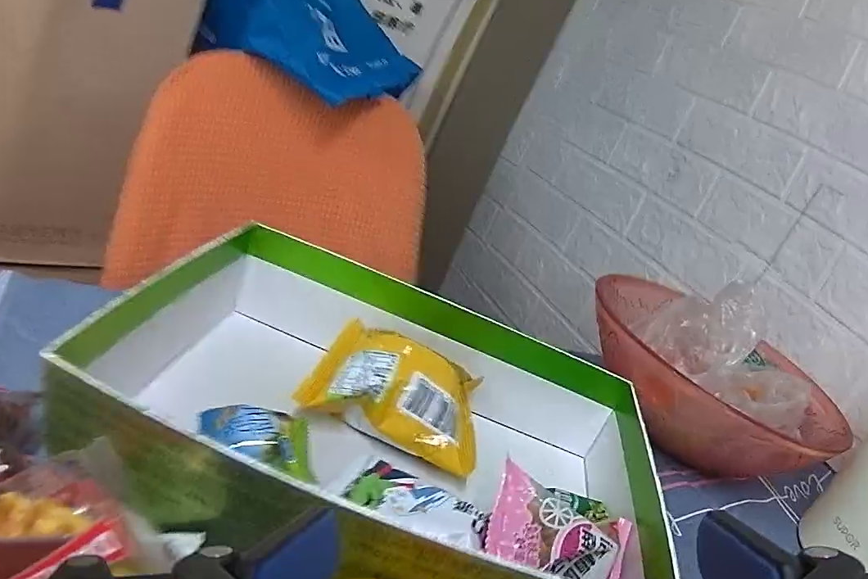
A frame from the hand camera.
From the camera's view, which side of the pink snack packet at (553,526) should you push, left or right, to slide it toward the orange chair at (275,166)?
Right.
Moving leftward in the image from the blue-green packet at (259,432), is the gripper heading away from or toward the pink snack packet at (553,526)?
Away from.
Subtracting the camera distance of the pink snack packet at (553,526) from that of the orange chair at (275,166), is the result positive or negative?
Positive.
